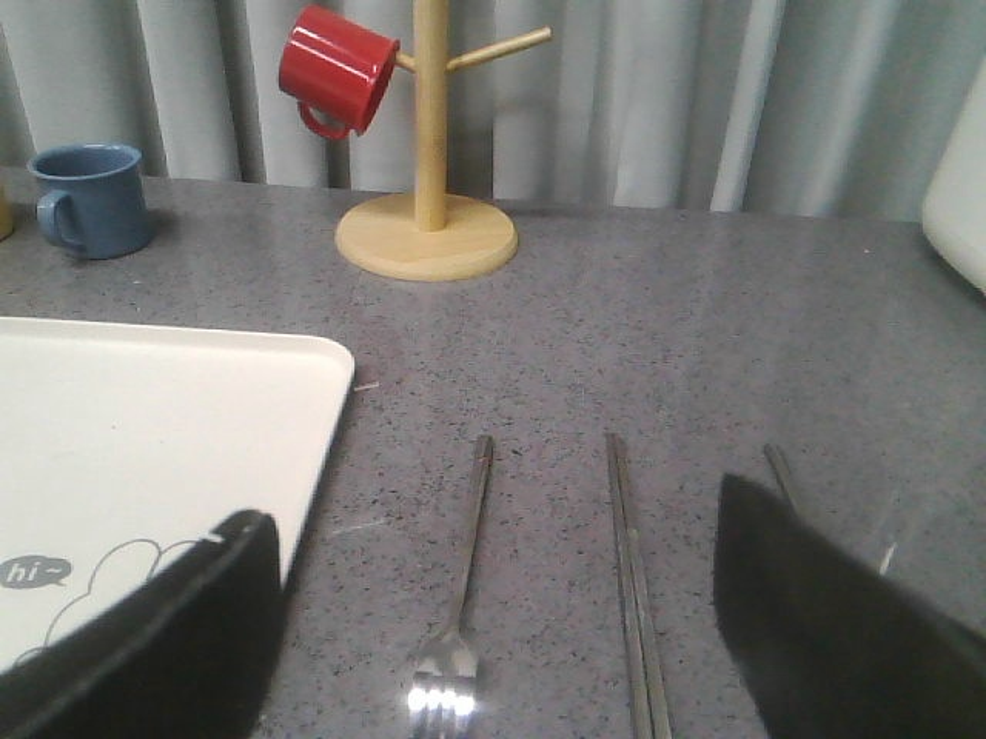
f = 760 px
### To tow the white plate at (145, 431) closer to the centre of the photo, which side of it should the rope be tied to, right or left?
right

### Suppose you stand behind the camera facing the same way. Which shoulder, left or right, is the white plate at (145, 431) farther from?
right

